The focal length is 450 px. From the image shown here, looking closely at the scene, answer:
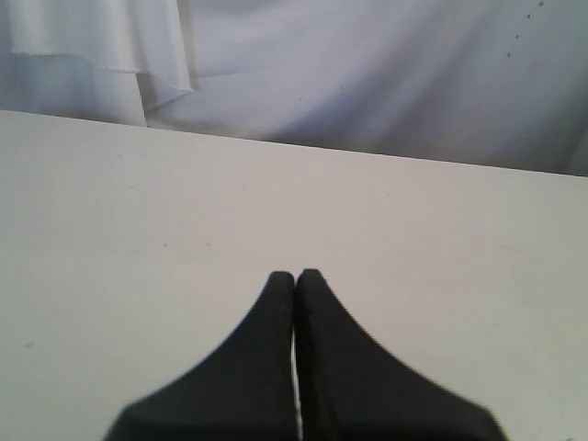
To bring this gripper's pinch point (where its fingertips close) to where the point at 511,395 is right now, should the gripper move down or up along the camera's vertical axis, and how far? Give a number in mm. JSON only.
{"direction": "down", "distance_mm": 111}

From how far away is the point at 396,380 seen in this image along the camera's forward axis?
6.7cm

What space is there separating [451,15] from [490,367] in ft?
2.05

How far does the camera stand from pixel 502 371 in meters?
0.35

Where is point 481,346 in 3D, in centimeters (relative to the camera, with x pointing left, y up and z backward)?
(-15.5, -12.0, -37.4)

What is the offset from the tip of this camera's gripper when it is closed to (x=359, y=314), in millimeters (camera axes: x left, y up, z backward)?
(-57, -68, -275)

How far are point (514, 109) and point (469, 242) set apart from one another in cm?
45.0

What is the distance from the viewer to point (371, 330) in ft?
1.25

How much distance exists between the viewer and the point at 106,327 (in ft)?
1.19

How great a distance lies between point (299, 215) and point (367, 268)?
113 mm

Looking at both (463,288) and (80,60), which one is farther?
(80,60)

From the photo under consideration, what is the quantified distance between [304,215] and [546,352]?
270 mm

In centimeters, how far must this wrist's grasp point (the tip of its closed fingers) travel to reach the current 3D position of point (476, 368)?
29.0

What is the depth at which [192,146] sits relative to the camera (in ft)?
2.21

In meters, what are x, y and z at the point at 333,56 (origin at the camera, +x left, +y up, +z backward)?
(-0.074, 0.257, -0.809)

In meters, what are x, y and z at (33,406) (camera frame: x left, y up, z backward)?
(0.170, -0.136, -0.300)

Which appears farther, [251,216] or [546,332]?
[251,216]

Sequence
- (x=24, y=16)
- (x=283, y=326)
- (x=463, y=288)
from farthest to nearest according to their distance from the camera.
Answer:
(x=24, y=16) → (x=463, y=288) → (x=283, y=326)

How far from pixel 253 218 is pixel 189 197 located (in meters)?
0.09

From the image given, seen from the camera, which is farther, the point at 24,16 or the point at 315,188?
the point at 24,16

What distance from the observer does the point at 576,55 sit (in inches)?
31.11

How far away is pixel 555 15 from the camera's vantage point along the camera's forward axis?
0.77 m

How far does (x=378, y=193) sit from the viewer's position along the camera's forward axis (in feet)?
1.94

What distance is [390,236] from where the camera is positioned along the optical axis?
1.655 ft

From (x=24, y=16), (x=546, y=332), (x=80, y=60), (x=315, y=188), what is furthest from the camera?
(x=80, y=60)

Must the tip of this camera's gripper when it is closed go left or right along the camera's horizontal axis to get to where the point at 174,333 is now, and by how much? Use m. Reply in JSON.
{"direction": "left", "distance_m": 0.096}

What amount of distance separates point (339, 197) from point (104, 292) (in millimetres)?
296
